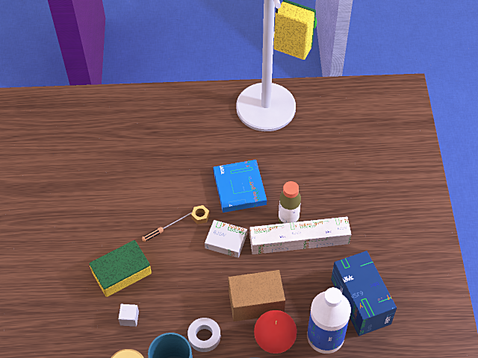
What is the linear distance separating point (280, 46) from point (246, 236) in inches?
15.41

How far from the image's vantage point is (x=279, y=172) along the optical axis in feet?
6.050

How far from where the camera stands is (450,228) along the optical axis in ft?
5.795

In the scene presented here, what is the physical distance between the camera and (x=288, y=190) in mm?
1680

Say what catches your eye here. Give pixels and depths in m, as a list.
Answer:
- box (225, 239): 1.729 m

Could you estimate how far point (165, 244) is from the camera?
1.750 metres

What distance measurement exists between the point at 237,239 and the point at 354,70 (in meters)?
1.573

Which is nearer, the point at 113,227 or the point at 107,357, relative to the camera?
the point at 107,357

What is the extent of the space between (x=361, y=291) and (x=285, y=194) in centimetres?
23.8

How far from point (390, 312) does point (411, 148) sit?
428 millimetres

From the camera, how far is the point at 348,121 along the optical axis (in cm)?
191.9

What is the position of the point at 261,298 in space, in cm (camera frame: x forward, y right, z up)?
(161.3, 4.2, -22.2)

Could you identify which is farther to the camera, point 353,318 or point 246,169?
point 246,169

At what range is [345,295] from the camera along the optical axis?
5.377 feet

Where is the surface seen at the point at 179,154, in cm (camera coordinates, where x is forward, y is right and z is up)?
(187.1, -12.8, 5.2)

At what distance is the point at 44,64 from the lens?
3.177 metres

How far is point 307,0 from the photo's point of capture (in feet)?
10.987

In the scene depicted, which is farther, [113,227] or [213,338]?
[113,227]
